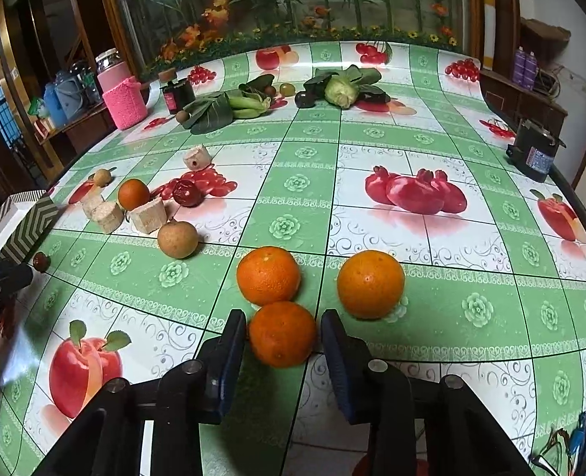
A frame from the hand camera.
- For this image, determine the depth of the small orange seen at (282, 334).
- It's 10.1 centimeters away.
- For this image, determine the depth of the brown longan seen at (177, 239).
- It's 15.0 centimeters away.
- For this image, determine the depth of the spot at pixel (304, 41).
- It's 95.1 centimeters away.
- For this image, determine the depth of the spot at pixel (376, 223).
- It's 17.0 centimeters away.
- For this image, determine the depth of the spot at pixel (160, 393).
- It's 5.8 centimeters away.
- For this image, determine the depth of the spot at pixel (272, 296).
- It's 12.2 centimeters away.
